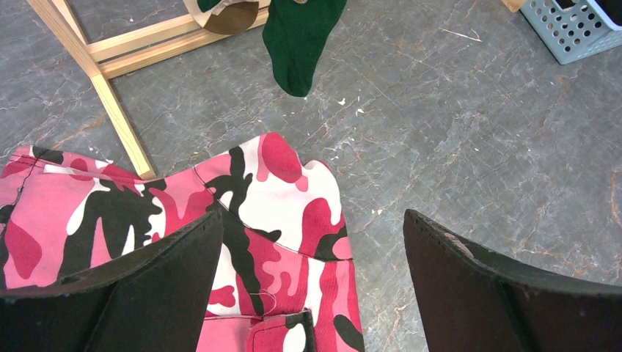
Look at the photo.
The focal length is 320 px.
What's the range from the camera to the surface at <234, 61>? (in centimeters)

Around 38.9 cm.

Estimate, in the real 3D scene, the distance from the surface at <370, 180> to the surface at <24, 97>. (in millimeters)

Around 383 mm.

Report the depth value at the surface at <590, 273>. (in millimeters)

Around 375 mm.

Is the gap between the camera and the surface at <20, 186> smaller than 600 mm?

Yes.

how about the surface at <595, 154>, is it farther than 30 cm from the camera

Yes.

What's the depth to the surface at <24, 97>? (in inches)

Around 13.1 in.

